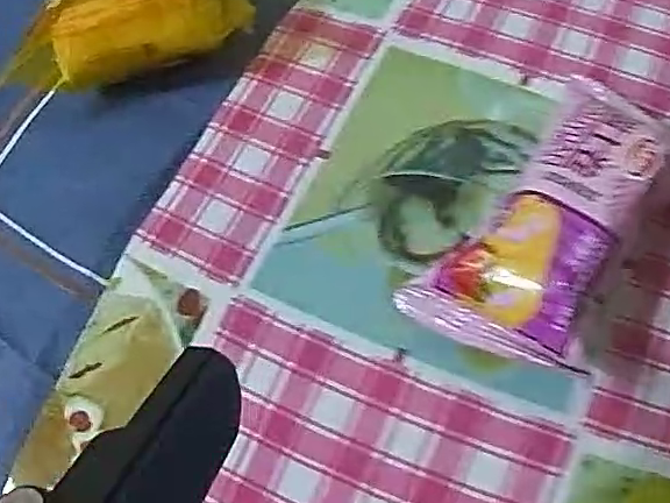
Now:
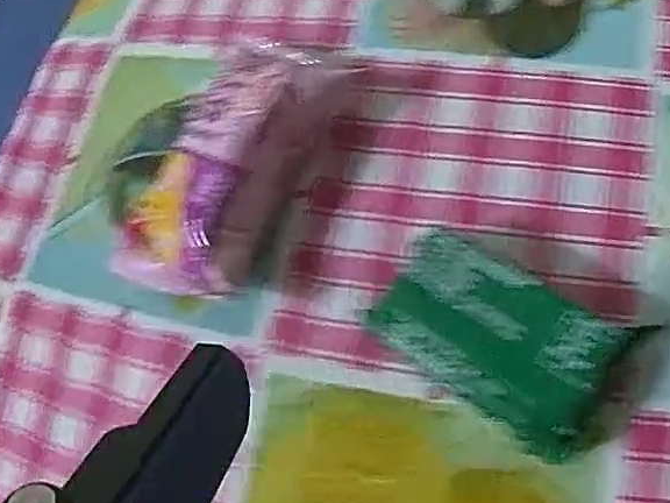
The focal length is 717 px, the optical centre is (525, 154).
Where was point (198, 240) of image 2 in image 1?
[568, 307]
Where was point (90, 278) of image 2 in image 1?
[351, 306]
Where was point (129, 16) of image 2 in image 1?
[401, 5]
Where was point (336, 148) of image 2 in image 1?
[664, 224]
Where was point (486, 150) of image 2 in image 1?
out of view
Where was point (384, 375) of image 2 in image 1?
out of view
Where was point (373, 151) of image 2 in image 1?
out of view
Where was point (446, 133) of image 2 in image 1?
out of view
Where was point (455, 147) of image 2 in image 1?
out of view
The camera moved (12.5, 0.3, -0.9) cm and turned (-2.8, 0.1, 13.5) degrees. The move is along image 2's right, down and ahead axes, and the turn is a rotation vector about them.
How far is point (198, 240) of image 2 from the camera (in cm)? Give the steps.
In image 1: (568, 307)
Lens distortion: too large to triangulate
Depth ≈ 21.2 cm
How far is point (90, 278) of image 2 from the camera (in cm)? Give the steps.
In image 1: (351, 306)
Lens distortion: too large to triangulate
Depth ≈ 24.3 cm
